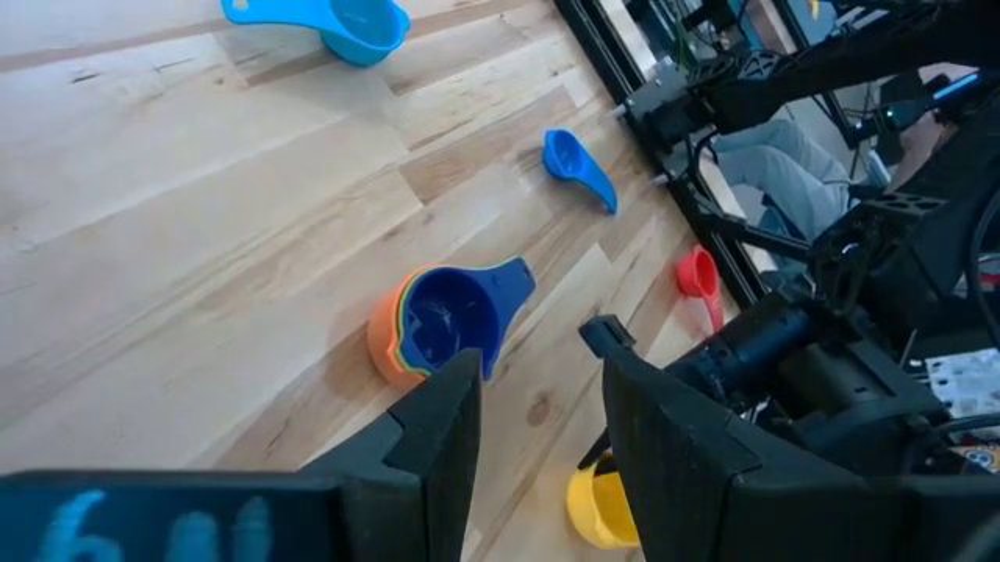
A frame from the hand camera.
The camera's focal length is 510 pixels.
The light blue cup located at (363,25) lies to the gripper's left.
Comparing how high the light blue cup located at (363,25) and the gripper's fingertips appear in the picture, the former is higher.
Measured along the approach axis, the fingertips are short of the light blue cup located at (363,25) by 36.4 centimetres.
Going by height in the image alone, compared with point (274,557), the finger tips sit higher.
